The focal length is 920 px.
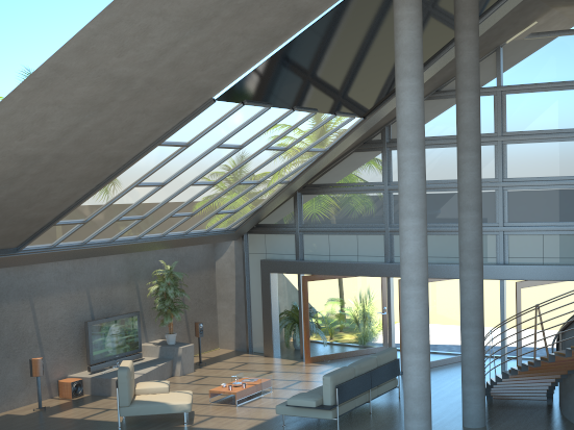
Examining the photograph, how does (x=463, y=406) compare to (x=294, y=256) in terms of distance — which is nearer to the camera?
(x=463, y=406)

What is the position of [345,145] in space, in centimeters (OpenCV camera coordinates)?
(120, -142, 1897)

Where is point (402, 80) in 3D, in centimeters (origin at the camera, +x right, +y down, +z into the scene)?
(153, -177, 1226)

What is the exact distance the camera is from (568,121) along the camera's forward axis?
57.1 ft

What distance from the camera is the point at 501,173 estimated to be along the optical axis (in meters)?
18.0

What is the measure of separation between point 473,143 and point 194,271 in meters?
9.72

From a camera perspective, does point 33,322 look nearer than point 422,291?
No

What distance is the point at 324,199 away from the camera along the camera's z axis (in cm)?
2053

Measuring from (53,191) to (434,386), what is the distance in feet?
26.2

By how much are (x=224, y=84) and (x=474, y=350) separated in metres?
5.60

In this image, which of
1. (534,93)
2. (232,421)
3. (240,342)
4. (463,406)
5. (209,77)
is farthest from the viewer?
(240,342)

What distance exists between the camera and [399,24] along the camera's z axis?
12.3 metres

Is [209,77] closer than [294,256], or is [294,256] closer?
[209,77]

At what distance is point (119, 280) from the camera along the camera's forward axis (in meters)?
19.9

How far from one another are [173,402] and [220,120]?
4759mm

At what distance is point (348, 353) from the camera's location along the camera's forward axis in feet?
68.8

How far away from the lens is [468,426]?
1442 cm

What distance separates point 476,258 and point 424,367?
8.64 feet

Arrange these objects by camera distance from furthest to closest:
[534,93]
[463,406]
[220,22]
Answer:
[534,93] > [463,406] > [220,22]

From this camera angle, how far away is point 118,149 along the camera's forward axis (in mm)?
13961

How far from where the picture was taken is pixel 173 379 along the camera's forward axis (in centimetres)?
1938

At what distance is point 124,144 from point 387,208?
721cm

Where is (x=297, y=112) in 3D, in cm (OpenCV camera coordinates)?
(19, -174, 1600)
